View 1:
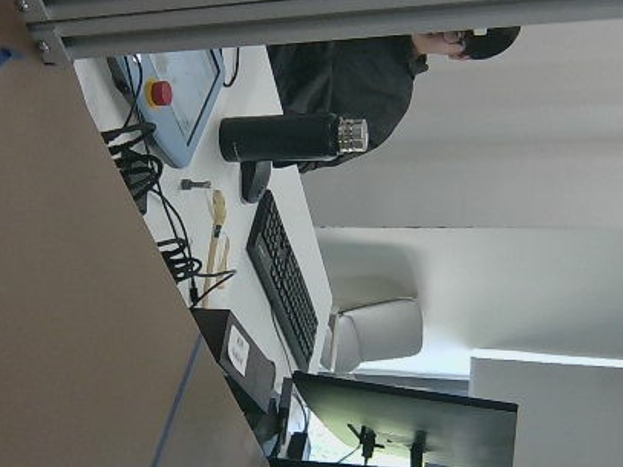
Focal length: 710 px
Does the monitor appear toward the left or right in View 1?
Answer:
right
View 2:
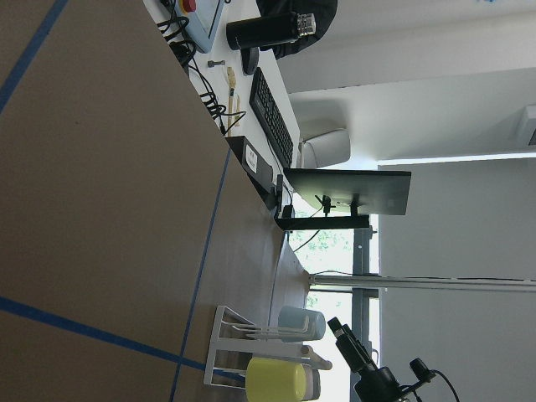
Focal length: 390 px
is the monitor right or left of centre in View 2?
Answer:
right
